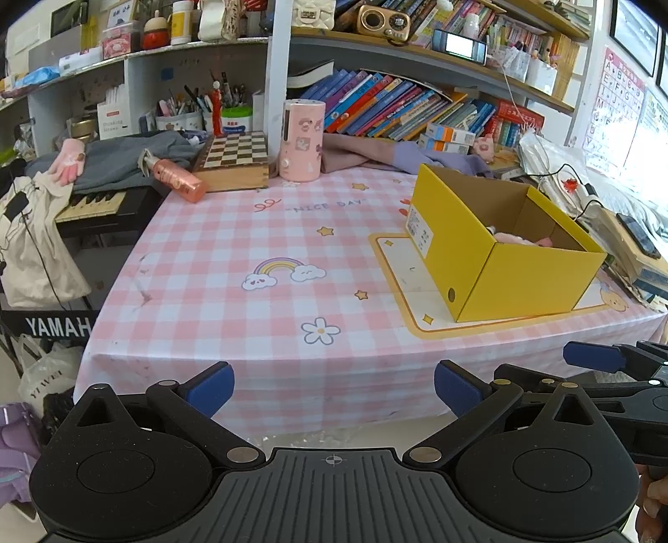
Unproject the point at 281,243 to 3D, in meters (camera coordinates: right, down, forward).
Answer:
(-0.075, -0.063, 0.430)

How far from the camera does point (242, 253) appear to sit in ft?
1.318

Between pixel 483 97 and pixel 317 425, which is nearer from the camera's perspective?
pixel 317 425

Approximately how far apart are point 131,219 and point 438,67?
3.088ft

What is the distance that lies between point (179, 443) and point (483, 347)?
34.3 cm

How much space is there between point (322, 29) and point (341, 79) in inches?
6.41

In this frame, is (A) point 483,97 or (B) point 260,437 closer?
(B) point 260,437

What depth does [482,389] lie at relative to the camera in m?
0.096

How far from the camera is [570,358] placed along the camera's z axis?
0.181m

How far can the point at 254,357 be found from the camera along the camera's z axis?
0.286m

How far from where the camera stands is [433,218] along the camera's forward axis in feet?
1.305

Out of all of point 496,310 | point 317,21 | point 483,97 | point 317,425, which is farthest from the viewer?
point 483,97

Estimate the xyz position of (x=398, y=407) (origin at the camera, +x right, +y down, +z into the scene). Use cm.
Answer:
(8.4, 15.9, 39.1)

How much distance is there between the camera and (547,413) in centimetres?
6.7

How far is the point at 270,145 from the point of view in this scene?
26.71 inches

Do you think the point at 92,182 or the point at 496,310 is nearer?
the point at 496,310

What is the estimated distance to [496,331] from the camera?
347 mm

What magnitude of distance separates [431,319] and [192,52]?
3.336ft

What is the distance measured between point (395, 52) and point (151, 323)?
0.824 metres

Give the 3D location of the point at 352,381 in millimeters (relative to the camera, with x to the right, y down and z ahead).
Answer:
(19, 100, 324)

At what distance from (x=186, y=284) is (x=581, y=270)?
511 mm

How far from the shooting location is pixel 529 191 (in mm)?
468

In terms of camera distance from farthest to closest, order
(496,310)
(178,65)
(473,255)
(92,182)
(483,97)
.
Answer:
1. (483,97)
2. (178,65)
3. (92,182)
4. (496,310)
5. (473,255)
